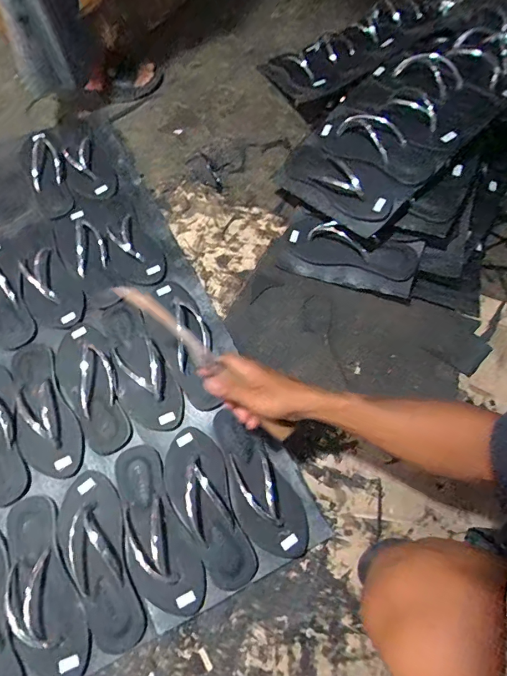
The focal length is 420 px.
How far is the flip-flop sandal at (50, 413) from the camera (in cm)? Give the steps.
Endpoints: (18, 350), (66, 478)
True span: about 22.3 cm
Span in pixels = sqrt((66 - 18)^2 + (478 - 350)^2) = 137 px
Distance from the camera = focal length * true span / span in pixels = 420 * 22.3 / 137 = 68.4 cm
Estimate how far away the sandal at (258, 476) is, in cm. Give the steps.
Endpoints: (215, 415), (300, 557)
True span: about 26.2 cm
Span in pixels = sqrt((300 - 215)^2 + (557 - 415)^2) = 165 px
Distance from the camera = focal length * true span / span in pixels = 420 * 26.2 / 165 = 66.7 cm
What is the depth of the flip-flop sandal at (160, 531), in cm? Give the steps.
Endpoints: (123, 451), (189, 617)
True span: about 26.5 cm
Span in pixels = sqrt((189 - 123)^2 + (617 - 451)^2) = 179 px
Distance from the camera = focal length * true span / span in pixels = 420 * 26.5 / 179 = 62.2 cm
